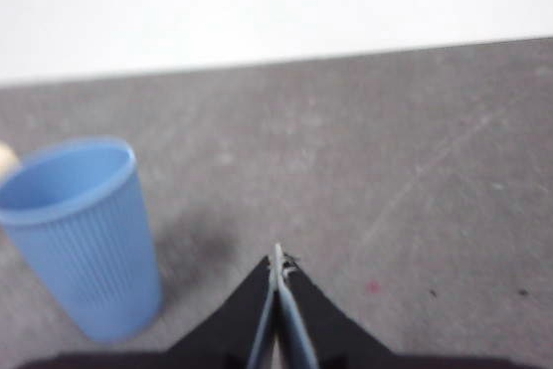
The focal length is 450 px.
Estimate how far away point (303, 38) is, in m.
0.692
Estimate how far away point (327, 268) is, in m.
0.315
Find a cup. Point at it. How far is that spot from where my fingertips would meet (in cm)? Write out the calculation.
Where the fingertips would meet: at (277, 267), depth ≈ 13.4 cm
Cup: at (82, 232), depth ≈ 23.5 cm
Ahead = object depth - fingertip depth = 23.5 - 13.4 = 10.1 cm
Right of the fingertips ≈ -10.2 cm
Down from the fingertips ≈ 0.1 cm
Distance = √(ahead² + right² + down²) = √(10.1² + (-10.2)² + 0.1²) = 14.4 cm
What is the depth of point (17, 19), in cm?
74.5
